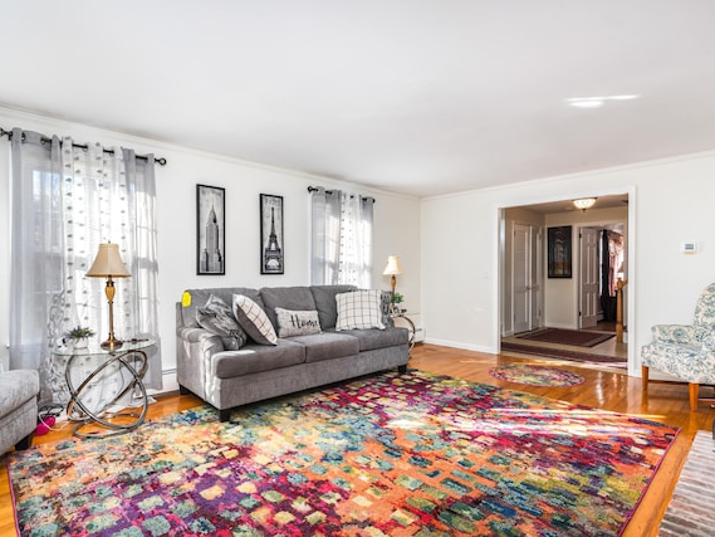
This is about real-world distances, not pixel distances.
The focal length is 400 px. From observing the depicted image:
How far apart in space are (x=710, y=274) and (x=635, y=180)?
1.23 meters

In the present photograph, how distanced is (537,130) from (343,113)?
5.48 ft

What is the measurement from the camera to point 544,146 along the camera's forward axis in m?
3.89

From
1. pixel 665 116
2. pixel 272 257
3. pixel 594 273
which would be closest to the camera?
pixel 665 116

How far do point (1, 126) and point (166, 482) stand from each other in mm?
2883

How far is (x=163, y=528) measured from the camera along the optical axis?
178 cm

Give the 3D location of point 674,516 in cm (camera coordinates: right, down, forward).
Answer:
(150, 117, 194)

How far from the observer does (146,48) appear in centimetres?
212

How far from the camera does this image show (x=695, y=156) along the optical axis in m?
4.18

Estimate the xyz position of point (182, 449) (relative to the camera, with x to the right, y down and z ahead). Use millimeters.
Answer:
(-1131, 1169, 2554)

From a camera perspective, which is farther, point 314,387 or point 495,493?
point 314,387

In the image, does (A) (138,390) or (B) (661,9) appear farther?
(A) (138,390)

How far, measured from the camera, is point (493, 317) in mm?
5767

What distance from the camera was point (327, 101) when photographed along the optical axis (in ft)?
9.31

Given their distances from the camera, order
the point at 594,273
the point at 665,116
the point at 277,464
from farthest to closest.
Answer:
1. the point at 594,273
2. the point at 665,116
3. the point at 277,464

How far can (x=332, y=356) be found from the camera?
12.3 ft

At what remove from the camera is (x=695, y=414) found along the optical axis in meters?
3.34

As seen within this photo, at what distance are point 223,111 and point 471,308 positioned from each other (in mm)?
4422

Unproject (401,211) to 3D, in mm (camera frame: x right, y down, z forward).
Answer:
(685, -889, 6306)

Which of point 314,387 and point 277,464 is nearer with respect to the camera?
point 277,464

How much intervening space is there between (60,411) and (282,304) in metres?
2.03

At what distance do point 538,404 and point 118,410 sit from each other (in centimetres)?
356

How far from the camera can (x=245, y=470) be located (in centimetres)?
230
